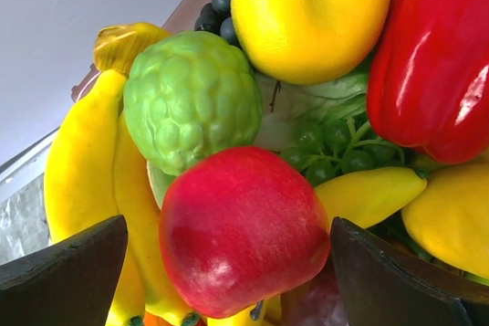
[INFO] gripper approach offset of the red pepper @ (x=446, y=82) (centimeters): 4
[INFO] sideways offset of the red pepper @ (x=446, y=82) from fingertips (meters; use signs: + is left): -0.09
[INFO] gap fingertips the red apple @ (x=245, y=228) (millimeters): 14
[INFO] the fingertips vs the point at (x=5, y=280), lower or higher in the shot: higher
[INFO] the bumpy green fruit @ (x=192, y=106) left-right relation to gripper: left
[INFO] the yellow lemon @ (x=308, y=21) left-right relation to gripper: right
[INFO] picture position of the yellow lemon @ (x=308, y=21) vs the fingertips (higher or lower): higher
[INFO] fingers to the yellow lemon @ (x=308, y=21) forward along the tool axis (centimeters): 7
